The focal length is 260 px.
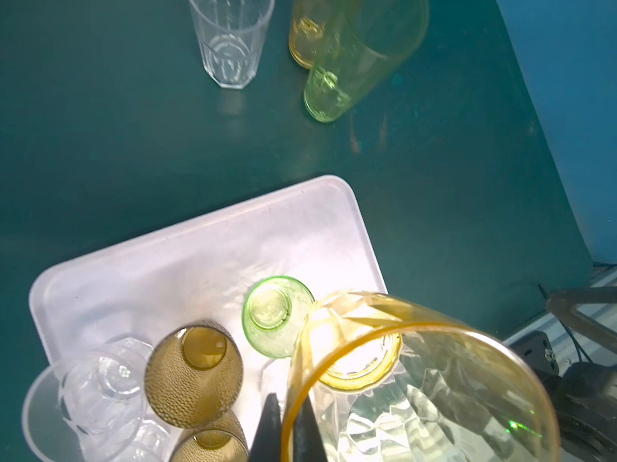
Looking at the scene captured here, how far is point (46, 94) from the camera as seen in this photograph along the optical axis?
10.47 inches

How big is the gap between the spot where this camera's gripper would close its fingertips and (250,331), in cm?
14.7

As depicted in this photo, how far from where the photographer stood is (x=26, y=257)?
9.37 inches

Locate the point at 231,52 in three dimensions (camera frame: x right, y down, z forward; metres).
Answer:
(-0.084, -0.173, 0.282)

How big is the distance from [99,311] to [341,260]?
0.285 metres

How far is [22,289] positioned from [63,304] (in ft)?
0.136

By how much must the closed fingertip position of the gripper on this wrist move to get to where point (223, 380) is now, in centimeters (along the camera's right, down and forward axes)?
(-6.0, 5.5, 10.8)

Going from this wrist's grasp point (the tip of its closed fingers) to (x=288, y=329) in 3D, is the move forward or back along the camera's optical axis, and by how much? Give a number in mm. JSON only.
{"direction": "forward", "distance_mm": 150}

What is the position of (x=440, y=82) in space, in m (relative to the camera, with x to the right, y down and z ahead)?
(0.197, -0.209, 0.439)

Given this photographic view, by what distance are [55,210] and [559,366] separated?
72.8cm

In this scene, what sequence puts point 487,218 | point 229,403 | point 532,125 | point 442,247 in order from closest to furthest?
1. point 229,403
2. point 442,247
3. point 487,218
4. point 532,125

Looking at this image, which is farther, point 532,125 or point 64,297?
point 532,125

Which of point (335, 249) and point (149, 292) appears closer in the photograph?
point (149, 292)

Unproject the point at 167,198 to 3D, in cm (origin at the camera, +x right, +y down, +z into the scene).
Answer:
(-16.5, -3.4, 29.0)

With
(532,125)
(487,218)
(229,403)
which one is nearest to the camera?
(229,403)

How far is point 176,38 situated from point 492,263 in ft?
1.726

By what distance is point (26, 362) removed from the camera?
0.736 feet

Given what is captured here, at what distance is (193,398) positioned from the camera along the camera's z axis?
0.613ft

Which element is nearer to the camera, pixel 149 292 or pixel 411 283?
pixel 149 292

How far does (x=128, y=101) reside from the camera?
292mm

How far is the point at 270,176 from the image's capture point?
0.334 meters

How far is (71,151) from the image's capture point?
26.6 centimetres

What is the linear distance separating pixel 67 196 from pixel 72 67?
136 millimetres

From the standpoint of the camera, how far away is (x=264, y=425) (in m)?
0.071

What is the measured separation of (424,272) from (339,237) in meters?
0.137

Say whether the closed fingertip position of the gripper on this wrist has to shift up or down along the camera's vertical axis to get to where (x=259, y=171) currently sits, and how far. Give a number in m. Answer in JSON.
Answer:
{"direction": "up", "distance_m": 0.127}

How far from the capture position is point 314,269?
1.090 ft
